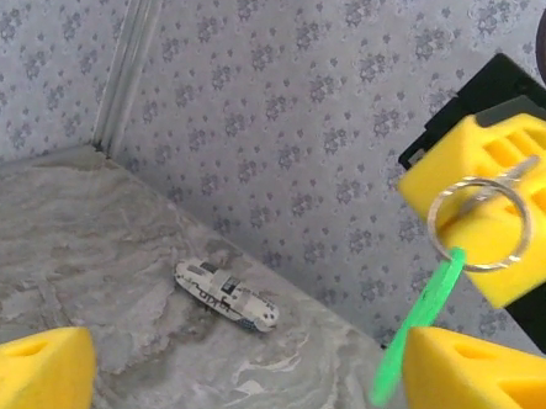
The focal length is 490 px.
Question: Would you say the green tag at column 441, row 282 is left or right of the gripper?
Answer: right

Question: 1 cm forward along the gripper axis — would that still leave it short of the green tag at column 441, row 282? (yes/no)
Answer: yes

